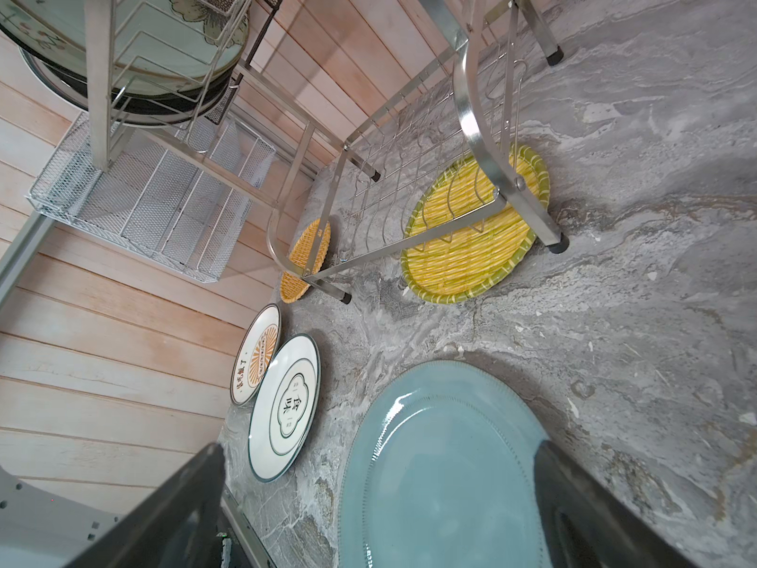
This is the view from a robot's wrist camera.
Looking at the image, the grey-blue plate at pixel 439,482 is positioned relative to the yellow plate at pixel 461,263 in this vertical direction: down.
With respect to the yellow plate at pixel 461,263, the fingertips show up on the left side of the frame.
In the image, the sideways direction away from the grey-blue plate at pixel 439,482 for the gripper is left.
